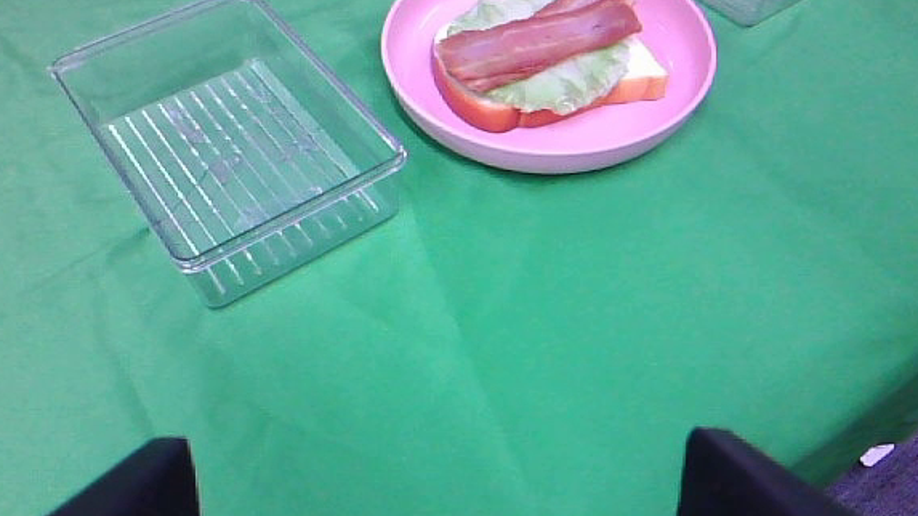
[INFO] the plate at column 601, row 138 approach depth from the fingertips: 386 millimetres
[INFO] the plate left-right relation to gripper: right
